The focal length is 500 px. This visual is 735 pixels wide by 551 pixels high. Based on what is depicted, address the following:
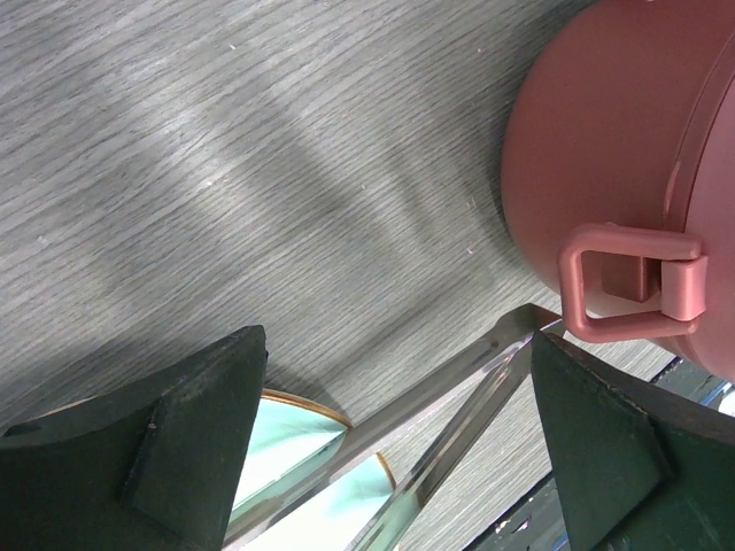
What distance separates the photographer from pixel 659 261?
0.14 meters

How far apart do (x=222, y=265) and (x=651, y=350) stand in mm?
280

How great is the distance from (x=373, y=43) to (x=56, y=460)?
0.540 ft

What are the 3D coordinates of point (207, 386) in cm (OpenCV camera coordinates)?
(-3.4, 2.4, 10.9)

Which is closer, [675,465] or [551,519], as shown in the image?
[675,465]

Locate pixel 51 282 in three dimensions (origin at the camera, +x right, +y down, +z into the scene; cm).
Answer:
(-10.0, 0.2, 16.5)

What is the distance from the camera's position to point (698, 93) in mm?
127

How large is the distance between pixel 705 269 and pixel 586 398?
5.9 centimetres

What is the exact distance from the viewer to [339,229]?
0.652 ft

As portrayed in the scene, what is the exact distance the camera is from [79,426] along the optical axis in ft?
0.25

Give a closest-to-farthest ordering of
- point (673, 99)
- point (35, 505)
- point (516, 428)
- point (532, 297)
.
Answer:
point (35, 505)
point (673, 99)
point (532, 297)
point (516, 428)

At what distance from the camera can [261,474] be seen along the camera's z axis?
0.672ft

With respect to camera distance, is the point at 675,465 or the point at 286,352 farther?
the point at 286,352

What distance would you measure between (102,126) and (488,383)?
0.17m

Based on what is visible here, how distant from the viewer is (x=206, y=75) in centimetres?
16.4

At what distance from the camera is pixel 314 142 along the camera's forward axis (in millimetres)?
184

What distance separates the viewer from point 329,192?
0.630 feet

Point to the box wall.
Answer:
(722, 138)
